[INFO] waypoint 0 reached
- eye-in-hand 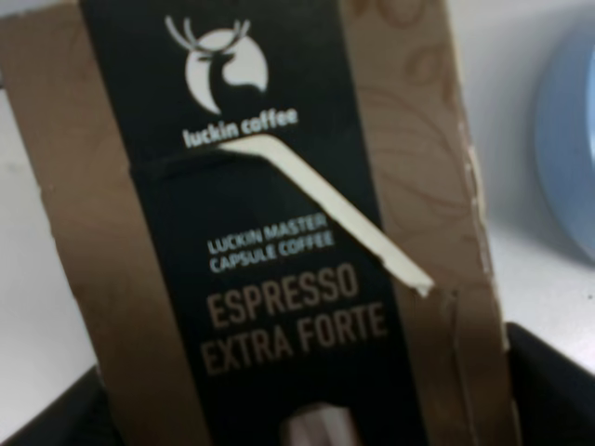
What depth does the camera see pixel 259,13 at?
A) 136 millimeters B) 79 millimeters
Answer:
B
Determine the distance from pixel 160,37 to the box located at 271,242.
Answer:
33 millimeters.
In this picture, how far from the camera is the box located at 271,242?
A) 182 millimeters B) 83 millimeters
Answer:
B
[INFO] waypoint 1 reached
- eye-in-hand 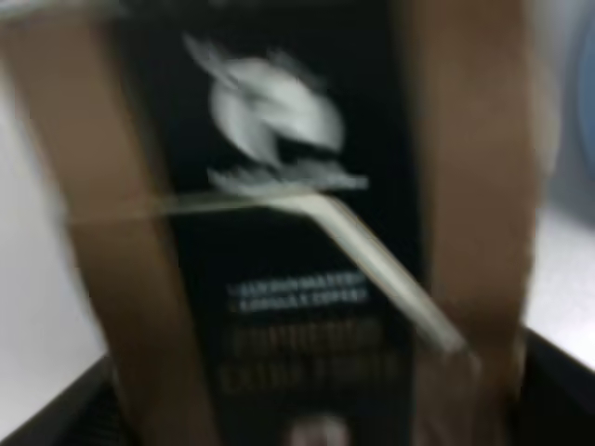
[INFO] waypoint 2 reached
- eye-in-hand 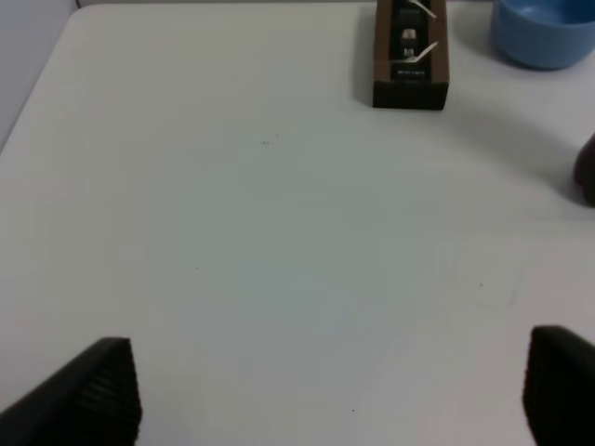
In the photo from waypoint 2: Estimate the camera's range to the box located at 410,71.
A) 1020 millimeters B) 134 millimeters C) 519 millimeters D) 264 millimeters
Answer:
C
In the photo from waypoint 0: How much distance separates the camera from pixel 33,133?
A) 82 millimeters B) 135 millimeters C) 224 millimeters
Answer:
A
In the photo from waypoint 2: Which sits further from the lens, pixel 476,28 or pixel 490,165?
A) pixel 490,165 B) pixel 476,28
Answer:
B
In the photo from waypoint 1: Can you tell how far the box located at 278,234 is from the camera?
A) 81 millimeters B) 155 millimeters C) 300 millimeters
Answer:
A
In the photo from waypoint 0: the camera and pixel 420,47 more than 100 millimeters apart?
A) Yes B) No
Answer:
B
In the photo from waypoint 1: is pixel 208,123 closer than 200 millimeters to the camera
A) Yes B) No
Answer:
A
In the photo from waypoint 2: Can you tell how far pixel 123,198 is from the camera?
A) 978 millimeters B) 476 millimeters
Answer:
B
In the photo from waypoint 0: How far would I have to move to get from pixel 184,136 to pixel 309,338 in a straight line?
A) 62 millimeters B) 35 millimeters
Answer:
B
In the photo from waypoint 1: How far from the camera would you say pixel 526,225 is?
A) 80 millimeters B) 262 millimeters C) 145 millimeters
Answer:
A
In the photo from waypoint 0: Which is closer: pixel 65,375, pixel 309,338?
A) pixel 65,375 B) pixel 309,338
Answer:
B
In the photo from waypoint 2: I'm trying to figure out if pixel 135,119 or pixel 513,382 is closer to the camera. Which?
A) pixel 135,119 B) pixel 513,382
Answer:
B
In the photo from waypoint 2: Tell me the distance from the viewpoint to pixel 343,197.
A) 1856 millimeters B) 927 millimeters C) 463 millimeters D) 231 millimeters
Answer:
C
